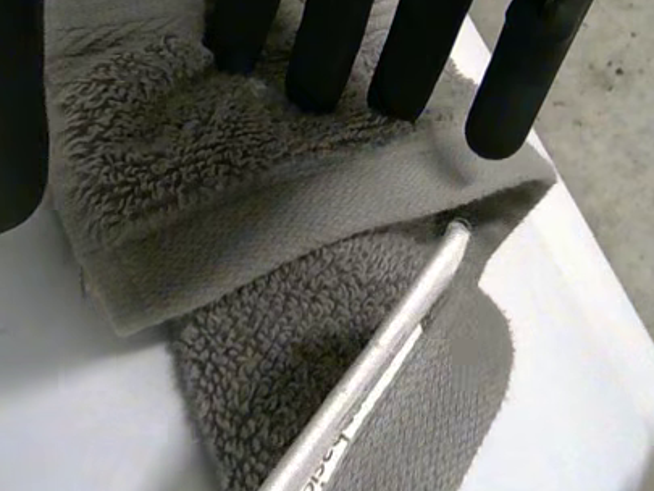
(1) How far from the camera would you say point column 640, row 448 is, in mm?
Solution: About 365 mm from the camera.
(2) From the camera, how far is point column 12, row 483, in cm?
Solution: Its depth is about 10.0 cm.
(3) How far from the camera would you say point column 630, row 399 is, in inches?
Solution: The camera is 15.6 in from point column 630, row 399.
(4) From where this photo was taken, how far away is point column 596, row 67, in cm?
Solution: 52.9 cm from the camera.
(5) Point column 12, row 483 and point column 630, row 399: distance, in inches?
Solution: That's roughly 14.8 in.
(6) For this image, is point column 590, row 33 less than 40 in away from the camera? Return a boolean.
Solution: true
